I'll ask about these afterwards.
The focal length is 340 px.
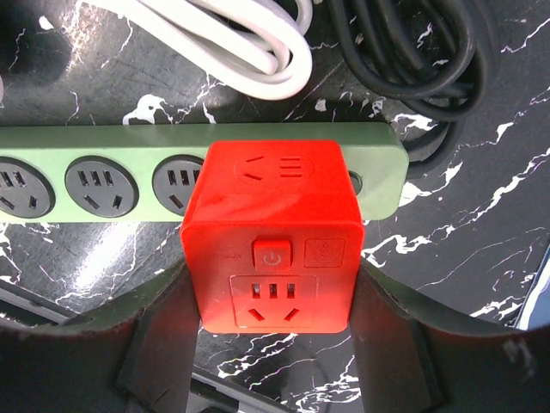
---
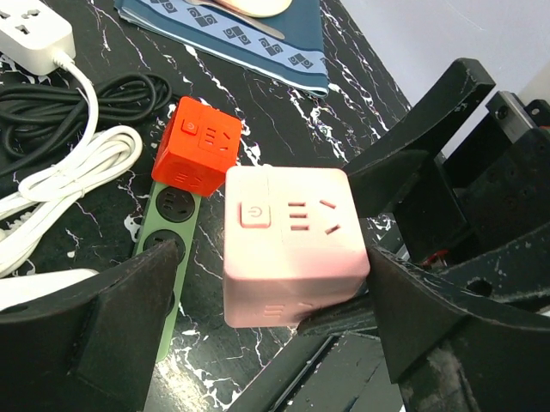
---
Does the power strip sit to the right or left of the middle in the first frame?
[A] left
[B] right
A
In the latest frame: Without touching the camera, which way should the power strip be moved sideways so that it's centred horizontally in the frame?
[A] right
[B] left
A
